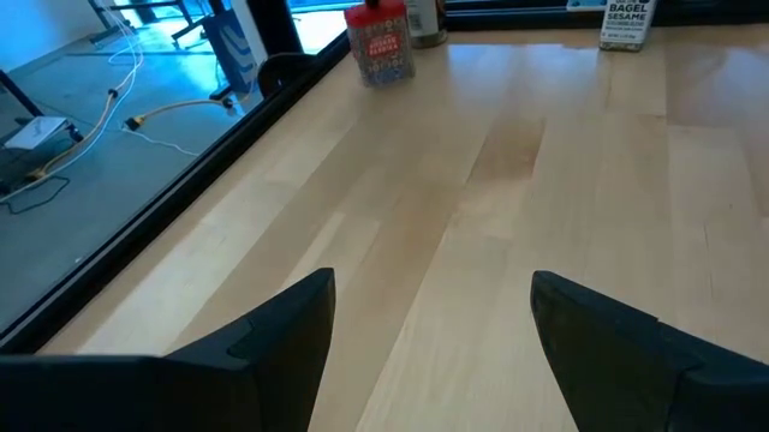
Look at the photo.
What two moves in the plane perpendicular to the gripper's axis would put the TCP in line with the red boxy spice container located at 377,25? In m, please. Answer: The gripper should go 0.023 m left and 0.110 m up.
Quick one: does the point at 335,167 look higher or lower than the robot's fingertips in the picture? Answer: In the picture, the point at 335,167 appears higher than the robot's fingertips.
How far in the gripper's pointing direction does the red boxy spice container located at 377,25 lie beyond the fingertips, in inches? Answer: Around 14.5 in forward.
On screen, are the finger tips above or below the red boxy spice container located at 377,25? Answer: In the picture, the finger tips are below the red boxy spice container located at 377,25.
